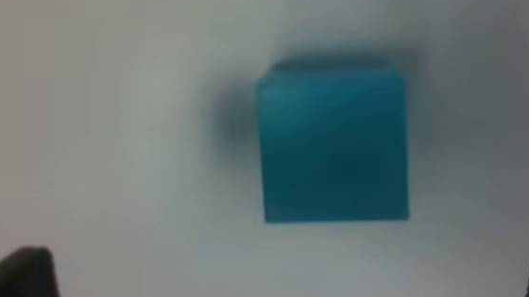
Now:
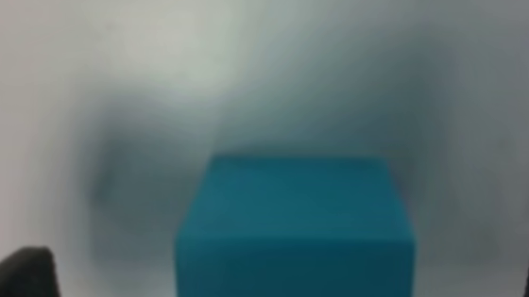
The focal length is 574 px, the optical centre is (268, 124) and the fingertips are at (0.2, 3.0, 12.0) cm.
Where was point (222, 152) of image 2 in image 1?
[280, 62]
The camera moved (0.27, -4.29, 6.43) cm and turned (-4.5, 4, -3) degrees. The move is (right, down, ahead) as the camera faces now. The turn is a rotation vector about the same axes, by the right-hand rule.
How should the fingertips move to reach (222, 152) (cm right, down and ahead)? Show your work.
Match in image 1: (280, 62)
Lens distortion: small
With the camera's turn undone = (280, 62) rotated by (4.5, -4, 3) degrees = (244, 16)
Shift in y = 16 - 152 = -136 px
Pixels from centre = 16 - 124 = -108 px
Depth = (focal length * move down - pixels from centre * move ahead) / shift = (574 * (-4.29) - (-108) * 6.43) / (-136) = (-2462.46 - (-694.44)) / (-136) = -1768.02 / (-136) = 13.0 cm
Right of the camera = (x - centre x) * depth / focal length = (222 - 268) * 13.0 / 574 = -1.0 cm
Down from the camera = (y - centre y) * depth / focal length = (152 - 124) * 13.0 / 574 = 0.6 cm
Offset = (right, down, depth) - fingertips = (-1.0, 0.6, 13.0) - (0.2, 3.0, 12.0) = (-1.2, -2.4, 1.0) cm
Between the fingers? no
